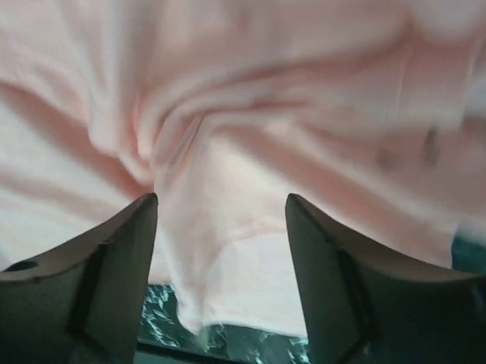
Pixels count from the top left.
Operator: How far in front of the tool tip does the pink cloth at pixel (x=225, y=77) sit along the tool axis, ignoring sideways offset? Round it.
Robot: Approximately 2 in.
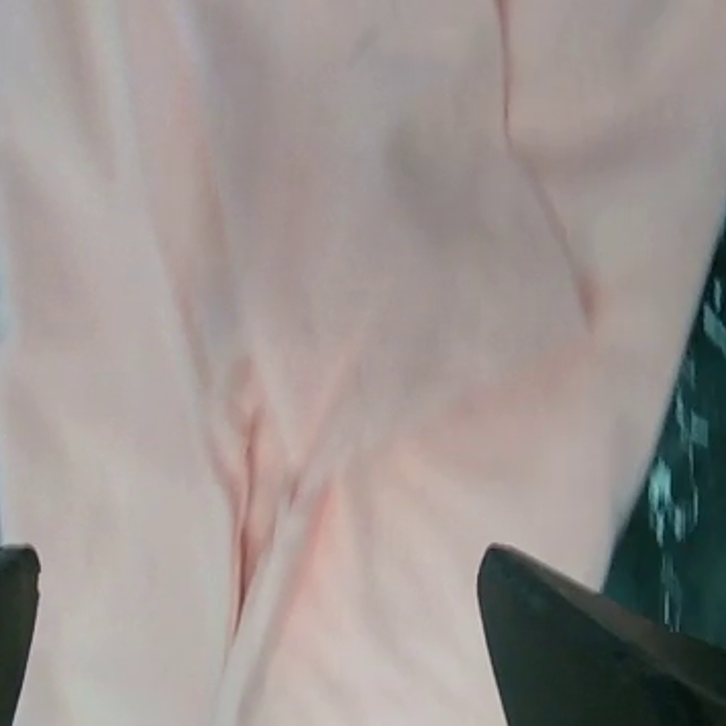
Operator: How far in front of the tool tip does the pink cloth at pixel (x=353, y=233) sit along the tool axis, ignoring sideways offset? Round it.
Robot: Approximately 5 in.
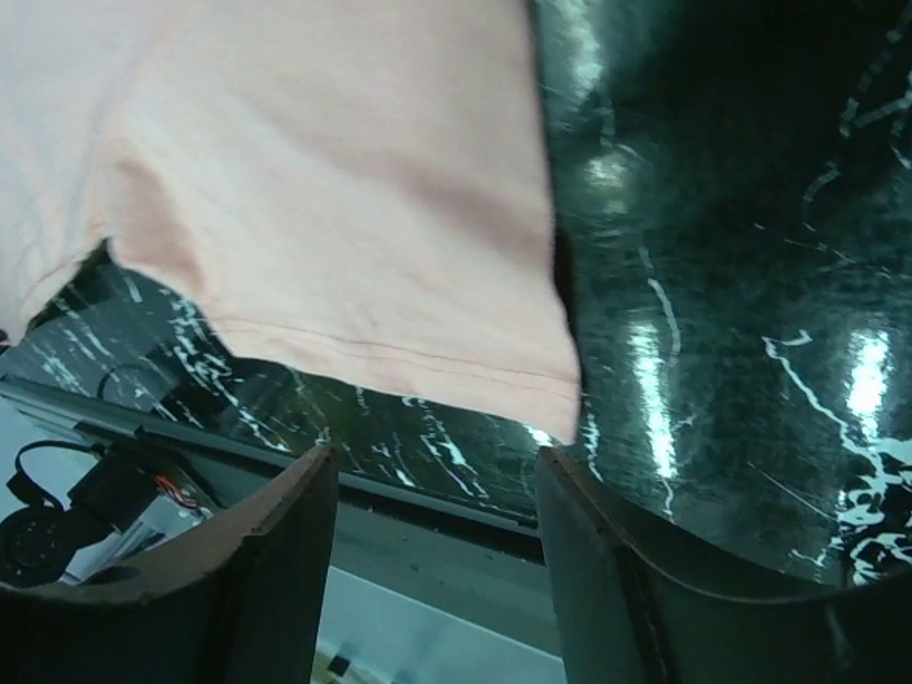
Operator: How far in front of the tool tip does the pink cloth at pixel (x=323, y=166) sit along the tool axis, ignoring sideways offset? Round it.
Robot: Approximately 3 in.
